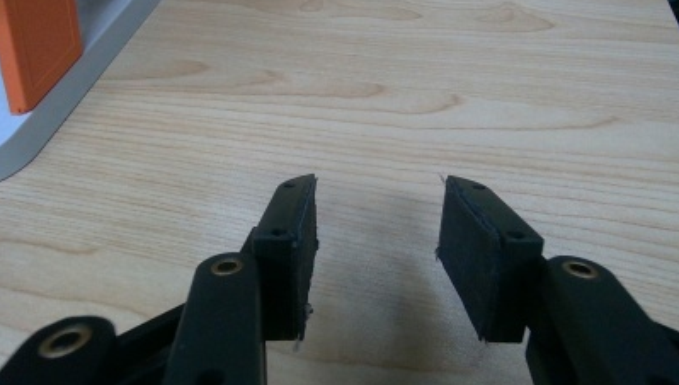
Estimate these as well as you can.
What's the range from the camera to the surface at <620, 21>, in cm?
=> The camera is 18.7 cm from the surface at <620, 21>.
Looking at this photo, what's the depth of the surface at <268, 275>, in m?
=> Roughly 0.074 m.
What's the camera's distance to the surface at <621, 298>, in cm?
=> It's roughly 5.8 cm from the lens.
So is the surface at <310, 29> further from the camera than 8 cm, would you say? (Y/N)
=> Y
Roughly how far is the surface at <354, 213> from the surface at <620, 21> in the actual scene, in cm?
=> Around 17.8 cm, point to point.
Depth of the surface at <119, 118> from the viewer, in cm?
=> 15.9 cm from the camera.
